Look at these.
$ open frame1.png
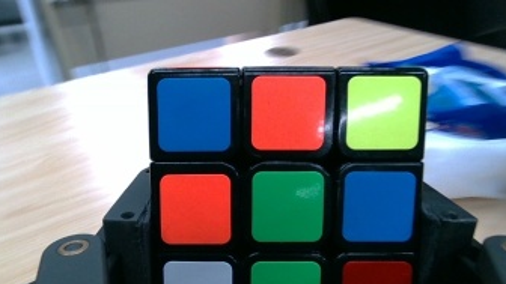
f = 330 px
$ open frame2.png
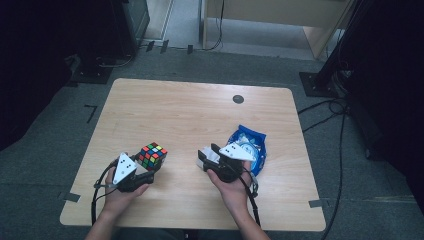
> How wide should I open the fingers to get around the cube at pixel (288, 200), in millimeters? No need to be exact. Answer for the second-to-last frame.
16 mm
